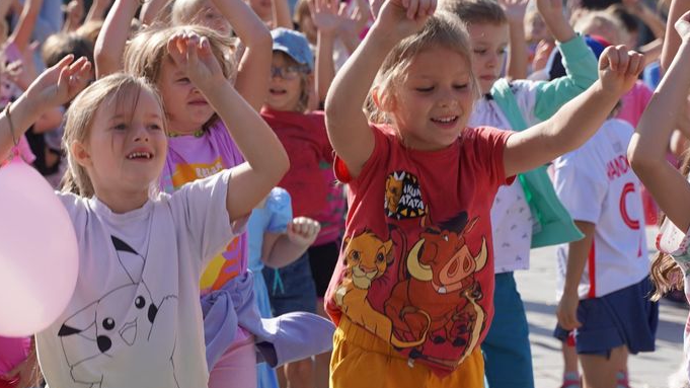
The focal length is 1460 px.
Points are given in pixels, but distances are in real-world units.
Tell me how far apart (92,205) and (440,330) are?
3.14 feet

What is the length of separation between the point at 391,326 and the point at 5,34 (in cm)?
555

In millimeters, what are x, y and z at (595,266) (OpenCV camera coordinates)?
(957, 279, 5586)

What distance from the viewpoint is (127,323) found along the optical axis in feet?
11.8

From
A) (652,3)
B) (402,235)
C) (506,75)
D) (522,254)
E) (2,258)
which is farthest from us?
(652,3)

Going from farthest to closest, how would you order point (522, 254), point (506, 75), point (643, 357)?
point (643, 357) > point (506, 75) > point (522, 254)

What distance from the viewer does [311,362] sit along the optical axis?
6.20m

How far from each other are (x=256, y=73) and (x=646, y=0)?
1335 inches

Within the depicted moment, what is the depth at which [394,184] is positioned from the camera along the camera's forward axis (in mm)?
3871

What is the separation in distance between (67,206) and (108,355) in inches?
15.7

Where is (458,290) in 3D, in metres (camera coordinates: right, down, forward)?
(0.30, 0.25, 3.88)

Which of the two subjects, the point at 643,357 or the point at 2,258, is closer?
the point at 2,258

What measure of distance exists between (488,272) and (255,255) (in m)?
1.32

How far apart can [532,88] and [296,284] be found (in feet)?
4.34

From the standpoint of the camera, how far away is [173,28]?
14.6 ft

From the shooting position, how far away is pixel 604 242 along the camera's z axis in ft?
18.5

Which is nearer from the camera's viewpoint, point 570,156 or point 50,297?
point 50,297

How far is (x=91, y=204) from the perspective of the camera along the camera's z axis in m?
3.73

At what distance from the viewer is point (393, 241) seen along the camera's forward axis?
386cm

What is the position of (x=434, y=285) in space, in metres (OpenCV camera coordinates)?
(0.23, 0.24, 3.84)

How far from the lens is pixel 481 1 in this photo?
5123 mm

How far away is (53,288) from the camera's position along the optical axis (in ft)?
10.9

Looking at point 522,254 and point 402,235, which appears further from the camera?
point 522,254
